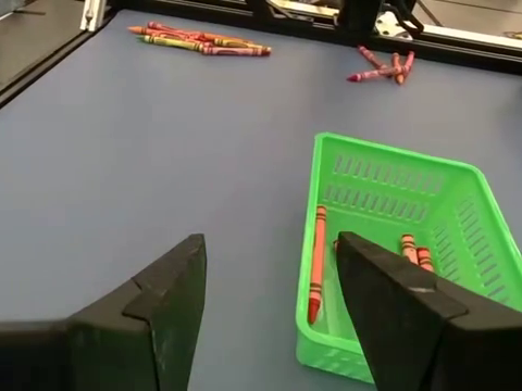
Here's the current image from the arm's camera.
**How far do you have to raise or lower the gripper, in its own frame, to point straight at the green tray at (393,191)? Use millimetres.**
The gripper's vertical error to the green tray at (393,191), expressed in its own frame, is 32 millimetres down.

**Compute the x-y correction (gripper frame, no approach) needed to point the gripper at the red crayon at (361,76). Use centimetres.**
Aligning the claw with the red crayon at (361,76) in gripper coordinates takes 15 centimetres right and 4 centimetres up.

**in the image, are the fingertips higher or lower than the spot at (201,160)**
In the image, the fingertips appear lower than the spot at (201,160).

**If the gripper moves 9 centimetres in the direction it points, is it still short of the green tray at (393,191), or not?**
yes

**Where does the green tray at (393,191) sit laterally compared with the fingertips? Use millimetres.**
The left/right gap between the gripper fingers and the green tray at (393,191) measures 101 millimetres right.

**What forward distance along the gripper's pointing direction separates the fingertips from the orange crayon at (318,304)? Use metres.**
Ignoring sideways offset, the orange crayon at (318,304) is ahead of the fingertips along the gripper's pointing direction by 0.07 metres.

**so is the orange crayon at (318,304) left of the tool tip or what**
no

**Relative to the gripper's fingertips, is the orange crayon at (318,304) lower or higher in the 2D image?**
In the 2D image, the orange crayon at (318,304) appears lower than the gripper's fingertips.

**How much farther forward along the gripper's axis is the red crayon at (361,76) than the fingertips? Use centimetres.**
The approach-axis offset between the TCP and the red crayon at (361,76) is 38 centimetres.

